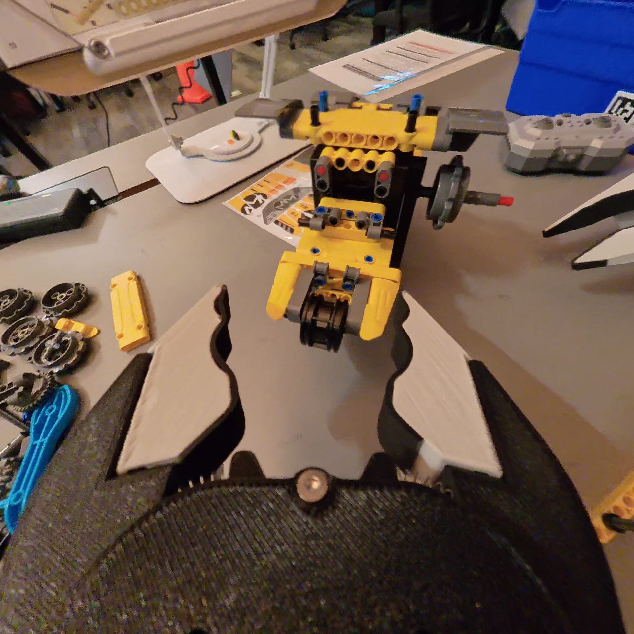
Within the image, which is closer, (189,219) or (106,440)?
(106,440)

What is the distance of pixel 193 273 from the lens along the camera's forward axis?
0.264 m

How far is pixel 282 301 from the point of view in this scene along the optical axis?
0.141 m

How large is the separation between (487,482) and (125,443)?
0.082m

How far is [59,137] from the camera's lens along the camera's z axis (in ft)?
7.706

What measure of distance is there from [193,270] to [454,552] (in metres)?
0.280

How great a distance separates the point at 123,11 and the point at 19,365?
298mm

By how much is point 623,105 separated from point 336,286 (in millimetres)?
381

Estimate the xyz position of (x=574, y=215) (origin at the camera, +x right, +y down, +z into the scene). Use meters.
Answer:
(0.186, -0.074, 0.192)

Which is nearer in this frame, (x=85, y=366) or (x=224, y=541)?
(x=224, y=541)

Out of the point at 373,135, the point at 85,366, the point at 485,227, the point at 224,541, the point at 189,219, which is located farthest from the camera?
the point at 189,219

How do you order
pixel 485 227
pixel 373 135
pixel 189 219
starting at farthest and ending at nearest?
pixel 189 219
pixel 485 227
pixel 373 135

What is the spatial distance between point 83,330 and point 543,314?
37.6cm

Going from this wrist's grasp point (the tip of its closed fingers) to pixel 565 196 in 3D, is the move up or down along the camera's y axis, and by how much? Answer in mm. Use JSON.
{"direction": "up", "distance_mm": 105}

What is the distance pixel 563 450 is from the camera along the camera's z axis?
0.155 metres

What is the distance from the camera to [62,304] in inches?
9.49

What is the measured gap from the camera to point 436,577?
0.041 metres

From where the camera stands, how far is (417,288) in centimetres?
22.6

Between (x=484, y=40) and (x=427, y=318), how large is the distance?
10.241 ft

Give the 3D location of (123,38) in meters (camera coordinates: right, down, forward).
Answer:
(-0.148, -0.214, 0.205)

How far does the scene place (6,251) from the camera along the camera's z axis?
316 millimetres

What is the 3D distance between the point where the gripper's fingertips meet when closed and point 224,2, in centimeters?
27.4

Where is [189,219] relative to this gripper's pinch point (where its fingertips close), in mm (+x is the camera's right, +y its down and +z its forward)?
(-149, -99, 158)

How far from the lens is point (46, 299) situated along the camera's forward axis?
248mm

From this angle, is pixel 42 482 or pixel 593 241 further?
pixel 593 241

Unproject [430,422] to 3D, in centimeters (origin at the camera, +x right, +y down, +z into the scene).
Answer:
(2.9, 2.7, 6.8)

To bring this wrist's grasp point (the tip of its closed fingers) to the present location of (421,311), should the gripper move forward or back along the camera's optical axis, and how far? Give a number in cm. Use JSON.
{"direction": "back", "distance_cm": 3.9}
